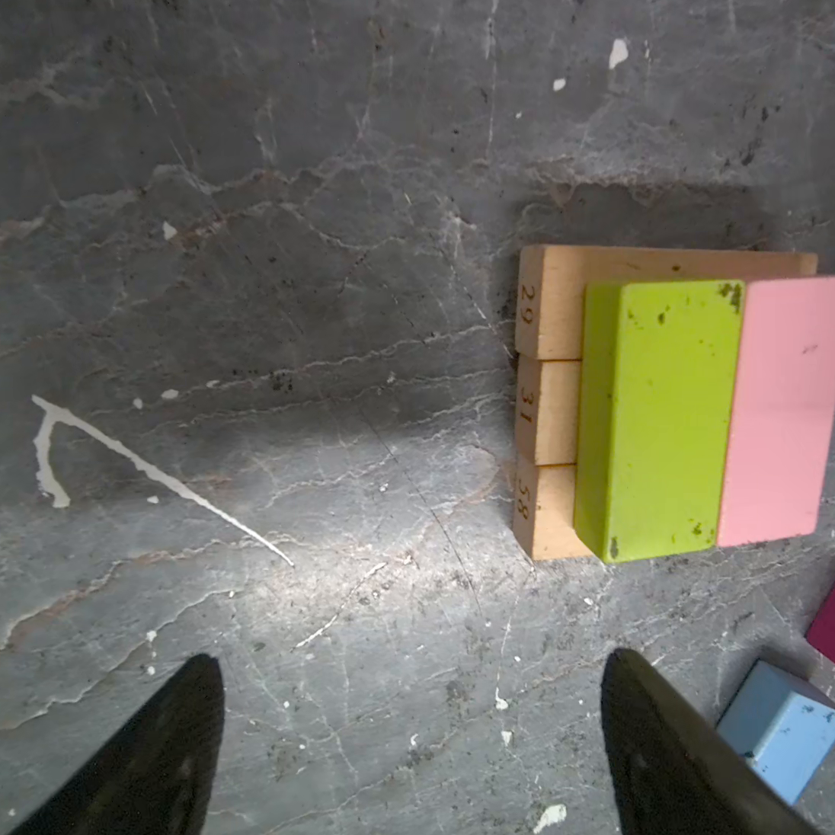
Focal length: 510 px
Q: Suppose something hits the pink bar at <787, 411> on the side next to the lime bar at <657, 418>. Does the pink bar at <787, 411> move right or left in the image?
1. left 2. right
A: 2
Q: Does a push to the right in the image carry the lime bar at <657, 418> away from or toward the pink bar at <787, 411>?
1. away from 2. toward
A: 2
